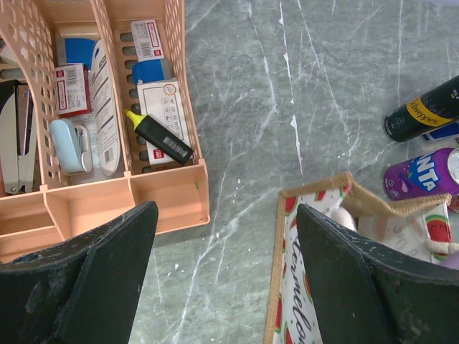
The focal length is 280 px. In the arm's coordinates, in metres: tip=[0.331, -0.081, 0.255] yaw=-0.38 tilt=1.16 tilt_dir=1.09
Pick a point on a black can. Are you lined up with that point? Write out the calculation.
Black can: pixel (431, 111)
Spot straight below the gripper: (191, 235)
Offset right in the picture ~ 0.322 m
Offset up in the picture ~ 0.172 m
Picture right, in the arm's axes = (cos(yaw), sin(yaw)) = (cos(-0.38), sin(-0.38)) = (0.929, -0.371)
Picture up, in the arm's axes = (-sin(yaw), cos(yaw)) = (0.371, 0.929)
Move = offset right * picture right + offset up * picture up = 0.322 * (0.929, -0.371) + 0.172 * (0.371, 0.929) = (0.363, 0.040) m
Target = tip + move = (0.331, -0.081) + (0.363, 0.040) = (0.694, -0.041) m
Length of the move = sqrt(0.363**2 + 0.040**2) = 0.365 m
Lined up (within 0.02 m)? 0.365 >= 0.02, so no
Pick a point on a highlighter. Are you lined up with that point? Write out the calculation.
Highlighter: pixel (147, 128)
Spot straight below the gripper: (191, 235)
Offset right in the picture ~ -0.064 m
Offset up in the picture ~ 0.123 m
Picture right, in the arm's axes = (cos(yaw), sin(yaw)) = (cos(-0.38), sin(-0.38)) = (0.929, -0.371)
Picture up, in the arm's axes = (-sin(yaw), cos(yaw)) = (0.371, 0.929)
Move = offset right * picture right + offset up * picture up = -0.064 * (0.929, -0.371) + 0.123 * (0.371, 0.929) = (-0.014, 0.138) m
Target = tip + move = (0.331, -0.081) + (-0.014, 0.138) = (0.317, 0.057) m
Length of the move = sqrt((-0.014)**2 + 0.138**2) = 0.139 m
Lined up (within 0.02 m)? 0.139 >= 0.02, so no
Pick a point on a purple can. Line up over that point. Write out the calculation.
Purple can: pixel (429, 175)
Spot straight below the gripper: (191, 235)
Offset right in the picture ~ 0.306 m
Offset up in the picture ~ 0.078 m
Picture right, in the arm's axes = (cos(yaw), sin(yaw)) = (cos(-0.38), sin(-0.38)) = (0.929, -0.371)
Picture up, in the arm's axes = (-sin(yaw), cos(yaw)) = (0.371, 0.929)
Move = offset right * picture right + offset up * picture up = 0.306 * (0.929, -0.371) + 0.078 * (0.371, 0.929) = (0.313, -0.041) m
Target = tip + move = (0.331, -0.081) + (0.313, -0.041) = (0.644, -0.122) m
Length of the move = sqrt(0.313**2 + (-0.041)**2) = 0.316 m
Already lined up (within 0.02 m)? 0.316 >= 0.02, so no
